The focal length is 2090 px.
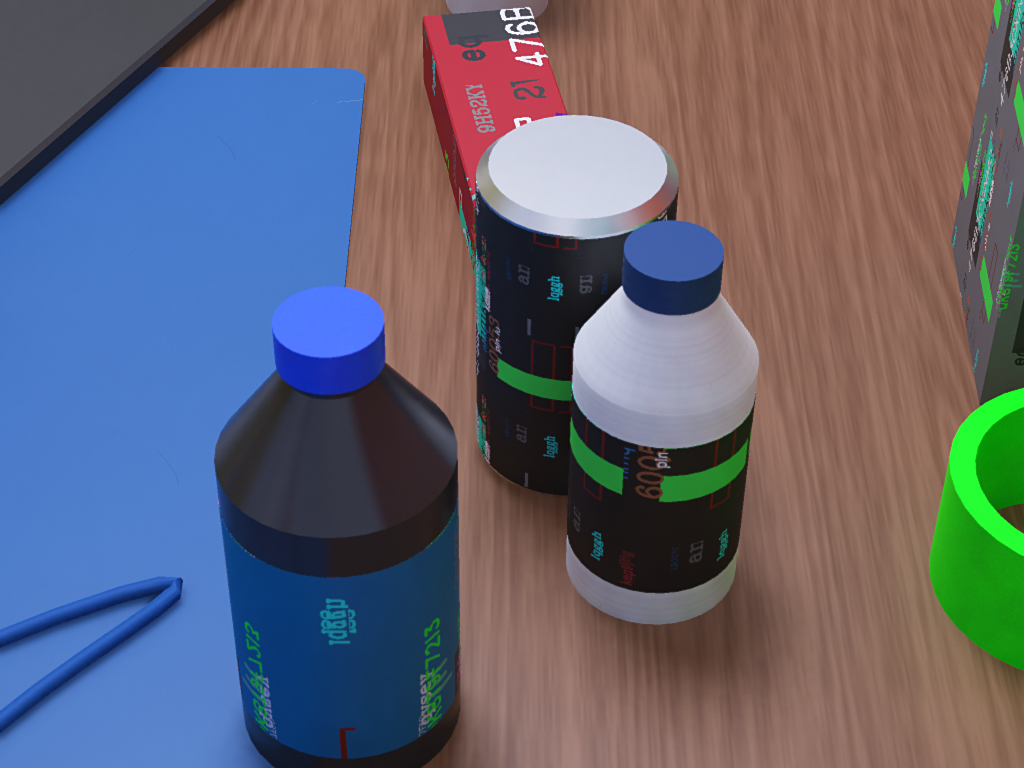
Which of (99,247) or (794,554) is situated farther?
(99,247)

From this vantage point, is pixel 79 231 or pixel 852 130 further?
pixel 852 130

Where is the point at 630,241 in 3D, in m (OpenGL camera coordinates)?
(0.036, 0.043, -0.627)

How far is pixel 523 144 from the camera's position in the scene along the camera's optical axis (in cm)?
68.4

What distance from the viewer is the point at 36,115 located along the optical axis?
88.7cm

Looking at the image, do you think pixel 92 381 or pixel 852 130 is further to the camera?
pixel 852 130

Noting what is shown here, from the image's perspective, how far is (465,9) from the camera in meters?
0.969

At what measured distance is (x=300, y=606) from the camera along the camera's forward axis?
1.912ft

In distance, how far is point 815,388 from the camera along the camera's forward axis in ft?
2.558

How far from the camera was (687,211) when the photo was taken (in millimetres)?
863

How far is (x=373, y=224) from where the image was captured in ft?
2.802

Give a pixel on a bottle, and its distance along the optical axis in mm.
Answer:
(342,547), 566 mm

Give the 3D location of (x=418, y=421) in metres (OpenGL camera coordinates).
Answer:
(-0.026, -0.010, -0.577)

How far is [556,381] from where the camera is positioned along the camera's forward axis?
2.276 ft

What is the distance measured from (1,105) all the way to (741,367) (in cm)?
40.2

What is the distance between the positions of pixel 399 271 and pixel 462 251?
0.093ft

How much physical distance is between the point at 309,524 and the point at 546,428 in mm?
161

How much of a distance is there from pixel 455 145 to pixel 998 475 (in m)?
0.262
